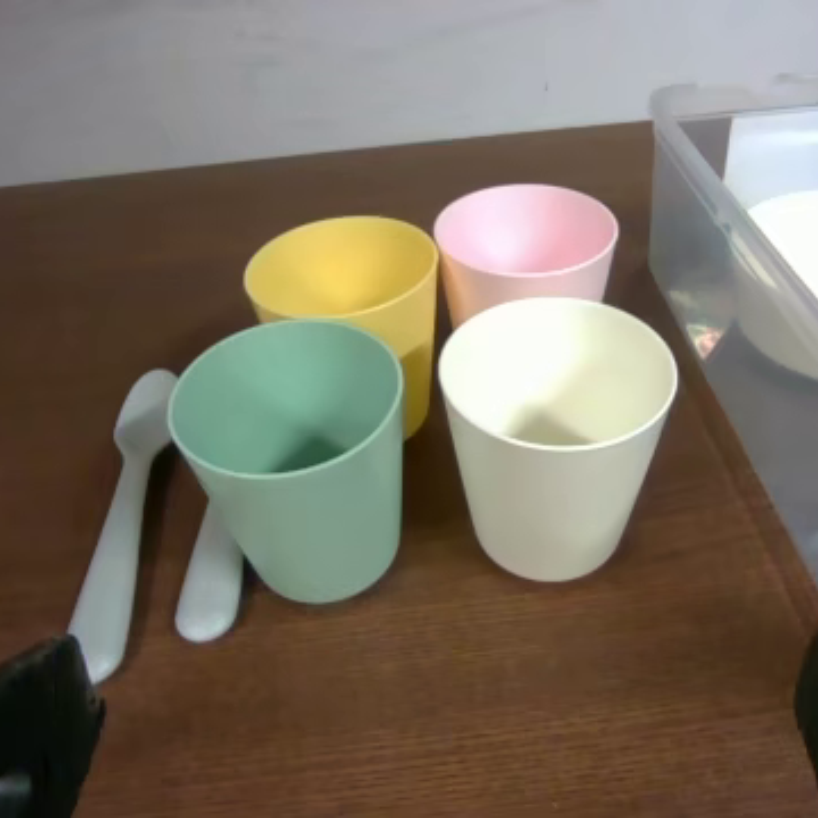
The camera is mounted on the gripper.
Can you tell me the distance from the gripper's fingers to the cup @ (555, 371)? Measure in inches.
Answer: 7.6in
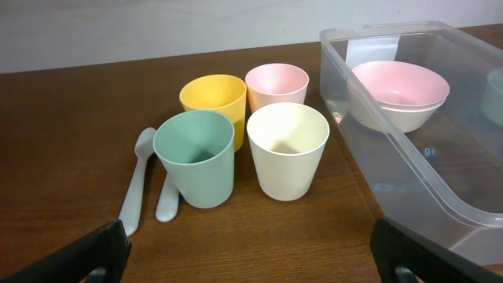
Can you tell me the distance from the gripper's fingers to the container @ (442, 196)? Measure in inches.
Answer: 5.6in
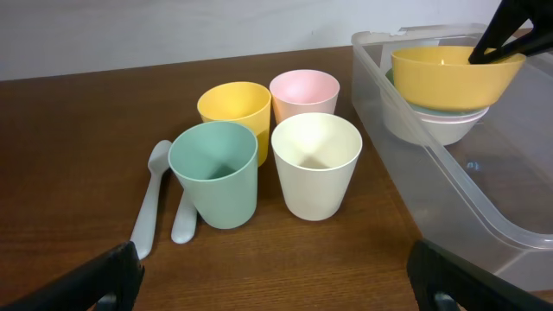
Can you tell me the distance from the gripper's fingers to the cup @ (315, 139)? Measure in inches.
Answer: 7.6in
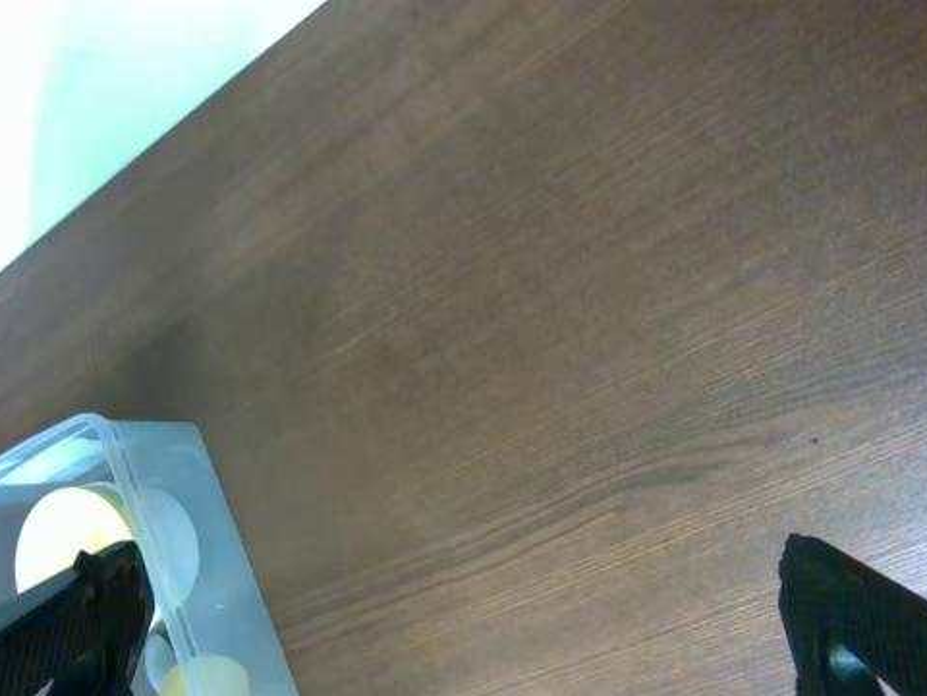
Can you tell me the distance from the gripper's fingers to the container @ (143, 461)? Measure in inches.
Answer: 15.4in
